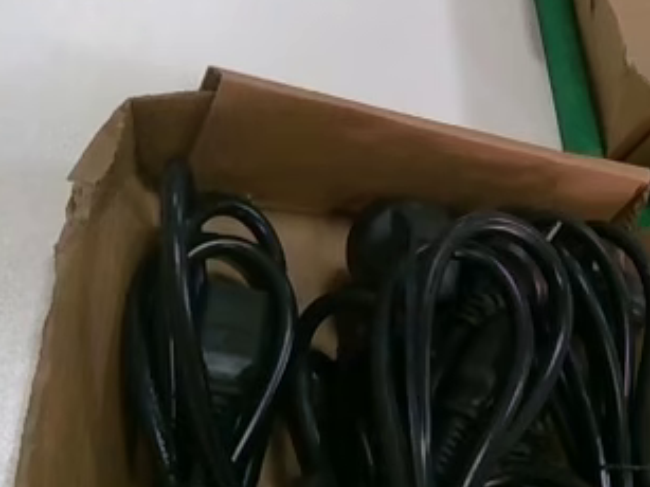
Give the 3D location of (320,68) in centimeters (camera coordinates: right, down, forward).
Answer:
(-0.1, -7.4, 35.2)

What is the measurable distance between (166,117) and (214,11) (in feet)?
0.348

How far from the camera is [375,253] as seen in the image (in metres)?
0.271

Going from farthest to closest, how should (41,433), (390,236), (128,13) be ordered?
(128,13) > (390,236) > (41,433)

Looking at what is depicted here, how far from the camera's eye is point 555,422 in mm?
260

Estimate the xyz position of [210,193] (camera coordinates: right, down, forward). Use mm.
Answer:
(-37, -17, 282)

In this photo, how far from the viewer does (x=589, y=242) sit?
27.9 centimetres

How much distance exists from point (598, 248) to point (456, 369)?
7.7cm

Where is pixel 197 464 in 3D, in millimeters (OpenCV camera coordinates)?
(-33, 58, 229)

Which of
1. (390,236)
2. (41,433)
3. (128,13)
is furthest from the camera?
(128,13)

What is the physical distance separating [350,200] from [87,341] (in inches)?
4.04

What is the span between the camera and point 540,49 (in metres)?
0.407

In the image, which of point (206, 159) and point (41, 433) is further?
point (206, 159)

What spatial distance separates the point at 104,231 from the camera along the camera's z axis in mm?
257

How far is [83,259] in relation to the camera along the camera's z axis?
24.3 centimetres

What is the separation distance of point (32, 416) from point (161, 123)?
0.091 metres

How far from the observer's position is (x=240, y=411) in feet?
0.808

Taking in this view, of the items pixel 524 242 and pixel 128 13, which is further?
pixel 128 13

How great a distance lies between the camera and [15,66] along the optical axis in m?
0.303

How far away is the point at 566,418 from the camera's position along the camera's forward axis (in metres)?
0.258

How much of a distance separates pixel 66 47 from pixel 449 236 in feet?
0.541
